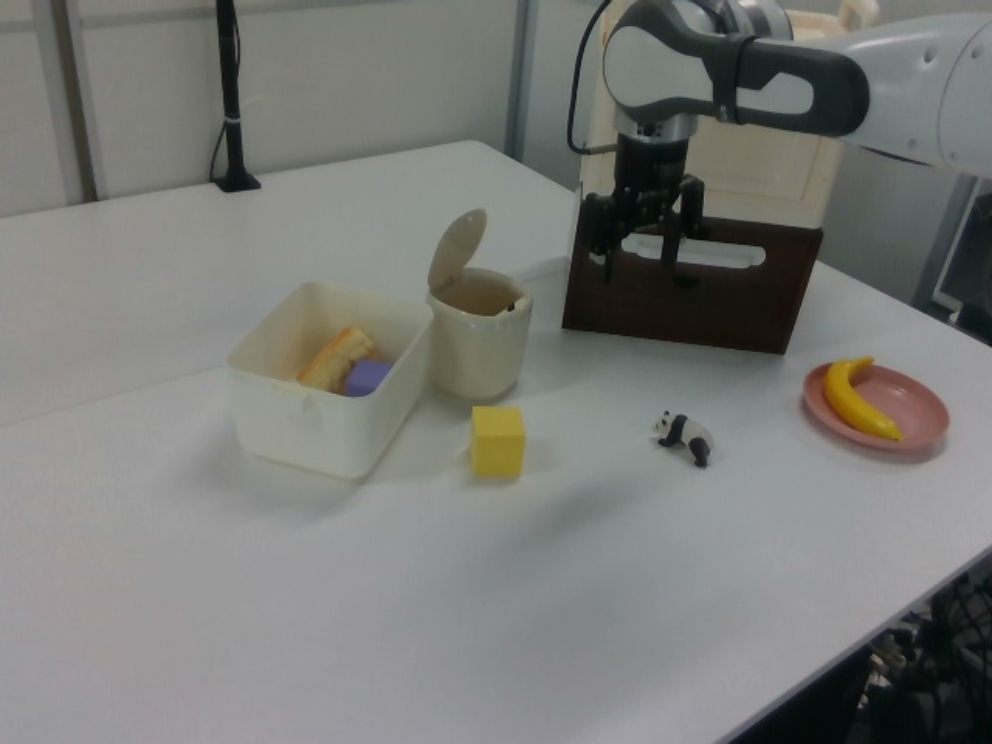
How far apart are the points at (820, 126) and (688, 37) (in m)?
0.138
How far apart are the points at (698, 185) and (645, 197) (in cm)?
6.9
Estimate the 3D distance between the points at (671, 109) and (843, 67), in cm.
15.9
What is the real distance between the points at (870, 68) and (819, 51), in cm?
4.0
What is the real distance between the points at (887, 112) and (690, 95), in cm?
16.1
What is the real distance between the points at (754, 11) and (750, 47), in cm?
12.8
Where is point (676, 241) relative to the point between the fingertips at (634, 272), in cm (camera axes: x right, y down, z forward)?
4.6, -3.4, -0.9
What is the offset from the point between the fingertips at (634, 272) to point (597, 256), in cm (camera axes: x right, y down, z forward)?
-4.7, -1.3, -4.2
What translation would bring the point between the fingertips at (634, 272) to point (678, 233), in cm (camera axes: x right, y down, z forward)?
4.6, -4.2, -1.7
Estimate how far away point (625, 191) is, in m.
1.003
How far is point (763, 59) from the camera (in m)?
0.718
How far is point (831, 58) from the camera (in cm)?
68.2
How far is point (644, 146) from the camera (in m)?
0.972
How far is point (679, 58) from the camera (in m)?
0.772
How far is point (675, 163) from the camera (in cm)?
97.9
